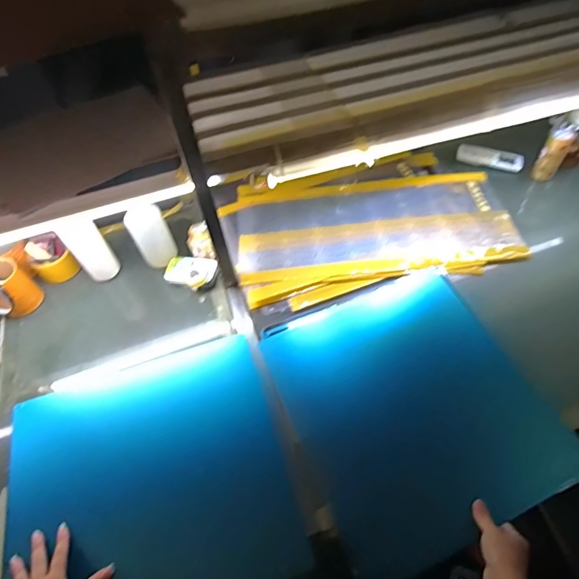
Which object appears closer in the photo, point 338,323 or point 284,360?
point 284,360

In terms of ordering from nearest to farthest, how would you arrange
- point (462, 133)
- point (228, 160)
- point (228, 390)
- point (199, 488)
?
point (228, 160), point (462, 133), point (199, 488), point (228, 390)

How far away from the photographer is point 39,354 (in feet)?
2.67

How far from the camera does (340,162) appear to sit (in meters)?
0.71

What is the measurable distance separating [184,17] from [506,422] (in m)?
0.85

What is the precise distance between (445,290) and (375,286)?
17.4 centimetres

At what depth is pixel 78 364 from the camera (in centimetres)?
82.6

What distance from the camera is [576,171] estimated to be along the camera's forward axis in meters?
1.21

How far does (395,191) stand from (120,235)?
677mm

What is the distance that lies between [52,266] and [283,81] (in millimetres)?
614

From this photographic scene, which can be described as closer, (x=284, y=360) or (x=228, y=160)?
(x=228, y=160)

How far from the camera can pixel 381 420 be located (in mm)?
894

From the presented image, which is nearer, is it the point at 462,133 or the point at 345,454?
the point at 462,133

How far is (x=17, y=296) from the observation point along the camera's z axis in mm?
830

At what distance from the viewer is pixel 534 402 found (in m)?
0.76

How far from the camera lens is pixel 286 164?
26.74 inches

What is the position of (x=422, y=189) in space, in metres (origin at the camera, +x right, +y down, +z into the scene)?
(0.335, -0.251, 1.022)

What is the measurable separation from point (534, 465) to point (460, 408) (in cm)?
17.2

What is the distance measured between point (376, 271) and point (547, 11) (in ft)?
2.21

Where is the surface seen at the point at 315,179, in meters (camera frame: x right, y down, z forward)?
(0.069, -0.287, 1.064)

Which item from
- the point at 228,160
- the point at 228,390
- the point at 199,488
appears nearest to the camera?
the point at 228,160

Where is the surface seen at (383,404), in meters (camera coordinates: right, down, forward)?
(0.211, 0.257, 0.911)

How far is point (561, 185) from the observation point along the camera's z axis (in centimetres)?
122.9
